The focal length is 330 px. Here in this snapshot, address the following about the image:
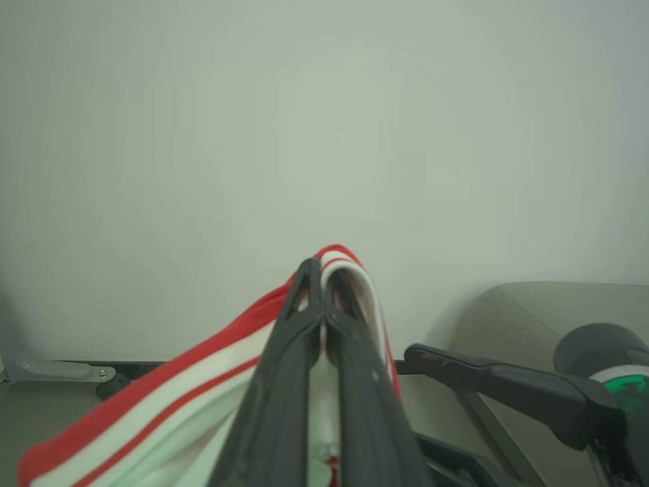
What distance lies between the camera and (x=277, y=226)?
67.0cm

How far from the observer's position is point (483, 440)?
719 mm

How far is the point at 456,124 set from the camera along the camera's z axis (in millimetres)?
659

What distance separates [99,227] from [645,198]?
1251 mm

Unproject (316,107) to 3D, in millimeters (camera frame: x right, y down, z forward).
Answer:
(-15, -247, 603)

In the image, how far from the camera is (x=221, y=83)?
0.561m

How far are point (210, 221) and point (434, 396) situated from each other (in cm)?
69.6

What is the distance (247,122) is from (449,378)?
0.560m

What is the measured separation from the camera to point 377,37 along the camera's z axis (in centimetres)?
57.9

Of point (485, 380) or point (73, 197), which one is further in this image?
point (73, 197)

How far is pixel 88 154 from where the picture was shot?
1.837 ft

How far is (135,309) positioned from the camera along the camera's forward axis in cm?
67.4

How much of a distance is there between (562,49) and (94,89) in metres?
0.865

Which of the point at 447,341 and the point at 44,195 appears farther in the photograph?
the point at 447,341

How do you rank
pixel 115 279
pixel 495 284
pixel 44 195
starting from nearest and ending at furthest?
pixel 44 195 → pixel 115 279 → pixel 495 284

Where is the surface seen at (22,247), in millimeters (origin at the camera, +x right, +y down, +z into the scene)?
(-575, 7, 589)

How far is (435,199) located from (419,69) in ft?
0.834

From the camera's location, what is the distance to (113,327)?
67.8cm

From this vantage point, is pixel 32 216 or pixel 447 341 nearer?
pixel 32 216

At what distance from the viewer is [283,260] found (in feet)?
2.287

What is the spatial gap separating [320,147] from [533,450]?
67.4 cm

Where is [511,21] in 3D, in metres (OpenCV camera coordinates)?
(0.346, -0.412, 0.607)

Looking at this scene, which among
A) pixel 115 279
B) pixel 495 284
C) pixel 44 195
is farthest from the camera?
pixel 495 284
